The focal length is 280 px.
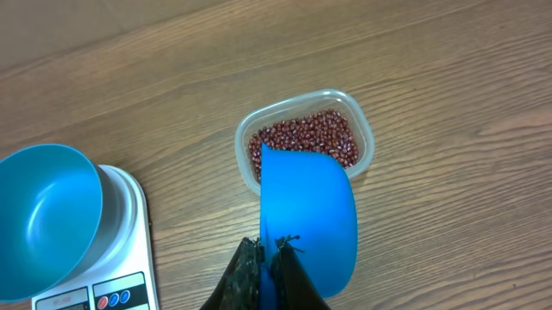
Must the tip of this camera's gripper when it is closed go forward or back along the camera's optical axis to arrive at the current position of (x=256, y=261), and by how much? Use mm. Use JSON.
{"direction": "back", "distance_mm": 20}

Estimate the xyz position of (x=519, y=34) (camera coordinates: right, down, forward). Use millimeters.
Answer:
(385, -187, 434)

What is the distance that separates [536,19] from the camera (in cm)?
43.9

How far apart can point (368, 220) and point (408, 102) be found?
0.612ft

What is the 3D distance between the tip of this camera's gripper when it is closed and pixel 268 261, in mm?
20

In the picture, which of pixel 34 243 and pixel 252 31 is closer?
pixel 34 243

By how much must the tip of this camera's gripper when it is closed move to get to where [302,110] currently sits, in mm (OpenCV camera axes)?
(38, -91, 272)

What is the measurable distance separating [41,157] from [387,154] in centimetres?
44.7

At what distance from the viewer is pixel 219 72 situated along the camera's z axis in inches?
18.22

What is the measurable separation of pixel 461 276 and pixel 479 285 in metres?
0.021

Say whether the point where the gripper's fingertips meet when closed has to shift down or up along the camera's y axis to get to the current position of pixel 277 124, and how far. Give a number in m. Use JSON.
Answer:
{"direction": "up", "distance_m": 0.073}

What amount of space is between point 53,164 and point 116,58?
0.757 feet

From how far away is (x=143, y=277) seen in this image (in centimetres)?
34.7

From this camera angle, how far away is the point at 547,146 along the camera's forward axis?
37.2 cm

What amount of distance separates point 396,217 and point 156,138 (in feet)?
1.197

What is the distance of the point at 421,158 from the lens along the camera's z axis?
0.384 meters

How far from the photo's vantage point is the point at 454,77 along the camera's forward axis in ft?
1.377

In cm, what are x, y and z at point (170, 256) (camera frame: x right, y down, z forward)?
(-13.8, 13.8, 37.3)

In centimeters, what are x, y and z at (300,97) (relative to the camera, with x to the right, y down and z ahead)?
(3.4, -7.0, 35.2)

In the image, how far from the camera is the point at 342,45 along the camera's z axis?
458 millimetres

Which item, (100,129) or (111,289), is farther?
(100,129)

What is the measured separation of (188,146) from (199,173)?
0.156ft

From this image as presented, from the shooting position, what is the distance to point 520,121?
0.387 metres

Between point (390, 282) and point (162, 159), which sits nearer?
point (390, 282)

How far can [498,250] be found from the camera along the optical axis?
1.107ft
